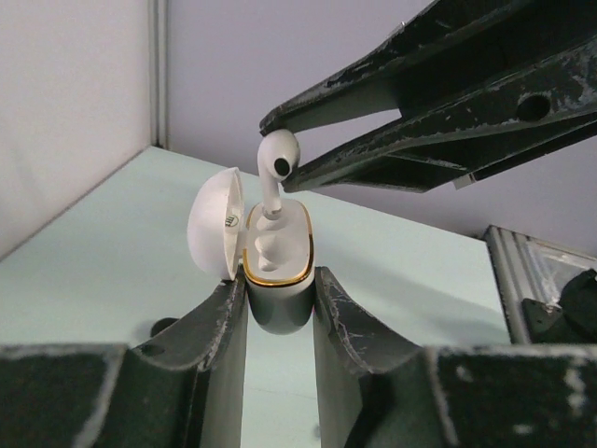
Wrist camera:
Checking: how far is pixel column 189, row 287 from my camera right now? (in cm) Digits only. 54.9
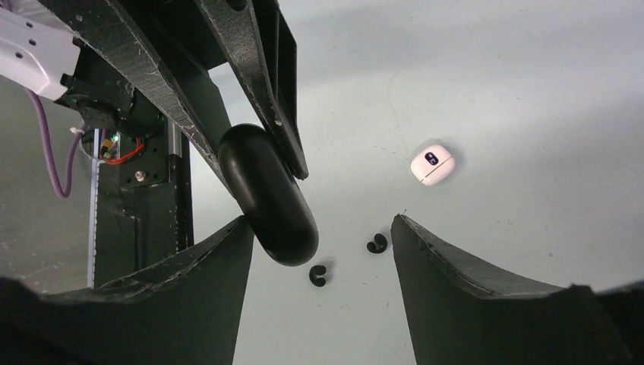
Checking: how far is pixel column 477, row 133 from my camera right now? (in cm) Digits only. 45.2
